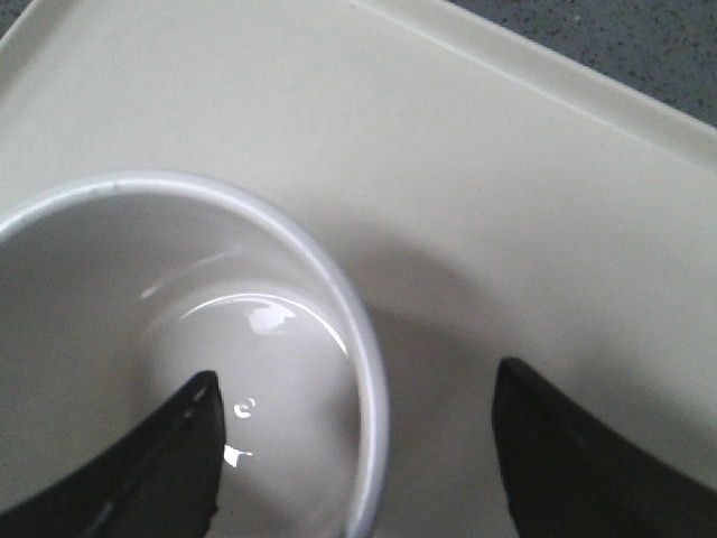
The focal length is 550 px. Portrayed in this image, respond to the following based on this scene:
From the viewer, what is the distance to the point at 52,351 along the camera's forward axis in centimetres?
14.3

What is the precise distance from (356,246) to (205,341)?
5.9 cm

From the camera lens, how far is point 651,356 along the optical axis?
167 millimetres

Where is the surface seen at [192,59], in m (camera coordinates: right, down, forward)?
(-0.065, -0.075, 0.211)

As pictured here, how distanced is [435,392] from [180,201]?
0.097 meters

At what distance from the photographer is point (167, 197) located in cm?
12.1

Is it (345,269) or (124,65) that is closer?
(345,269)

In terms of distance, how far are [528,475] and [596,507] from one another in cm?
2.7

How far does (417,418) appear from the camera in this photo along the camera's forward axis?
0.170 m

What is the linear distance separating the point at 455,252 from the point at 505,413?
0.080m

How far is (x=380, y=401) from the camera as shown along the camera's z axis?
10.3 cm

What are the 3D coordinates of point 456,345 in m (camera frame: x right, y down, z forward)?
(0.030, 0.028, 0.174)

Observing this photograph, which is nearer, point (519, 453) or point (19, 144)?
point (519, 453)

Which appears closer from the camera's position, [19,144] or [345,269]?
[345,269]

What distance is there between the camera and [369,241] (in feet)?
0.609

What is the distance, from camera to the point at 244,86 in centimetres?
20.6

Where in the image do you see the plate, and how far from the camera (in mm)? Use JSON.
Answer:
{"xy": [504, 201], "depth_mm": 184}

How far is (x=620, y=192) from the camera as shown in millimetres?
181
